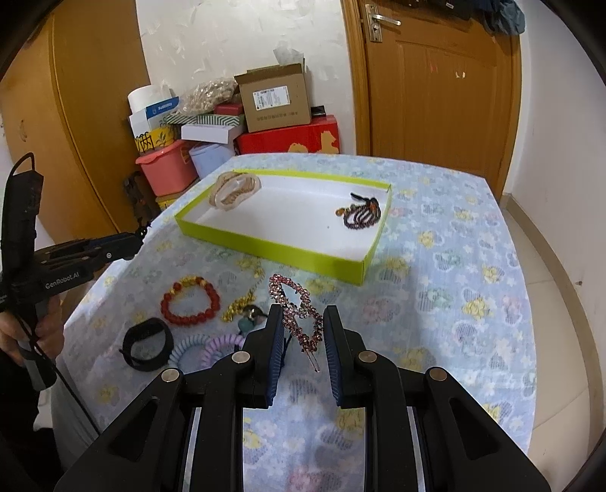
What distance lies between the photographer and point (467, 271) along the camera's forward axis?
20.5 centimetres

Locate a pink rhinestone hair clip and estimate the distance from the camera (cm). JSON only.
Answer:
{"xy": [297, 312], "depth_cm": 13.0}

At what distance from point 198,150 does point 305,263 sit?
0.780 m

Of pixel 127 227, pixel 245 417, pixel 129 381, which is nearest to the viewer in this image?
pixel 245 417

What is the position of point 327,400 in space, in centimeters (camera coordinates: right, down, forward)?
(1.9, 10.8, 14.7)

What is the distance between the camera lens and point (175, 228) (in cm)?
34.3

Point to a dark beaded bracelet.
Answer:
(363,214)

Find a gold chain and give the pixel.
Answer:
(239,305)

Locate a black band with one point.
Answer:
[148, 343]

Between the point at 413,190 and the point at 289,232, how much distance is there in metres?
0.206

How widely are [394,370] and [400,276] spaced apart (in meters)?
0.169

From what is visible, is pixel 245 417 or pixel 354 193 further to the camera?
pixel 354 193

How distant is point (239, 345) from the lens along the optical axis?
18.0 cm

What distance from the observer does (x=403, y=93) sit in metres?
0.731

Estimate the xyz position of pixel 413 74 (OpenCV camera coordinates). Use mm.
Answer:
(459, -737, 657)

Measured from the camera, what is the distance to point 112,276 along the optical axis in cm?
28.4

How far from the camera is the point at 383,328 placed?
0.182 metres

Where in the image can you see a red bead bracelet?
[191,305]

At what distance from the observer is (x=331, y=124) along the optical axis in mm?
770

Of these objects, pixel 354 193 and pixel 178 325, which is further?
pixel 354 193

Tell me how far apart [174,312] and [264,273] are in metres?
0.111

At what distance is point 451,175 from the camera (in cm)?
35.0
